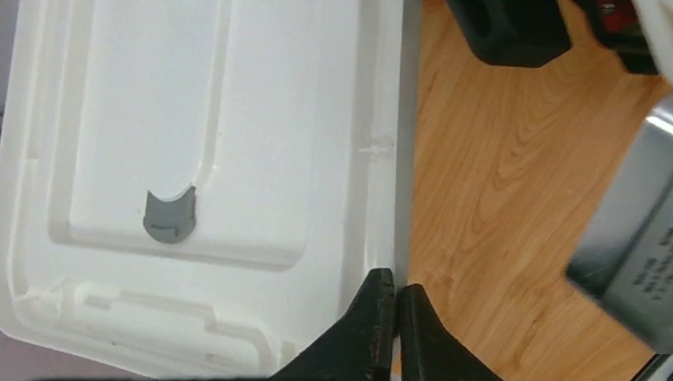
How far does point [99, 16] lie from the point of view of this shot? 23.0 centimetres
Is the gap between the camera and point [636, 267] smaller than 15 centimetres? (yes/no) Yes
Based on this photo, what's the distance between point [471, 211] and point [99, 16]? 30.0 centimetres
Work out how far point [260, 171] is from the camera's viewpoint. 18.2 centimetres
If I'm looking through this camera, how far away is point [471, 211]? 43.7 centimetres
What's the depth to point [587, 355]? 41.8 centimetres
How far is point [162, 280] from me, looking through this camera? 18.7 centimetres
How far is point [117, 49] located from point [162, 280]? 9.4 centimetres
